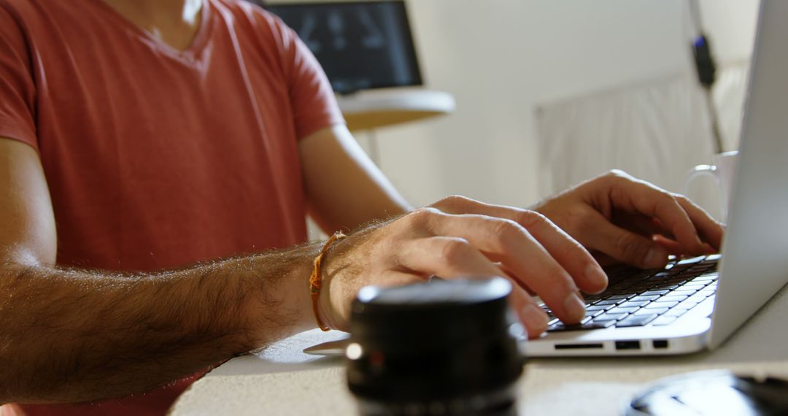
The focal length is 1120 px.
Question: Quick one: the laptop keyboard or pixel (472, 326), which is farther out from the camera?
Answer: the laptop keyboard

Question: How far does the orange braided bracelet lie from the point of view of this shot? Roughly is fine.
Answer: 681 millimeters

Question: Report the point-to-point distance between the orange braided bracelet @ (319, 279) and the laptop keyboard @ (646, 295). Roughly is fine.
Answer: 198 millimeters

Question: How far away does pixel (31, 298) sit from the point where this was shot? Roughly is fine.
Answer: 756 millimeters

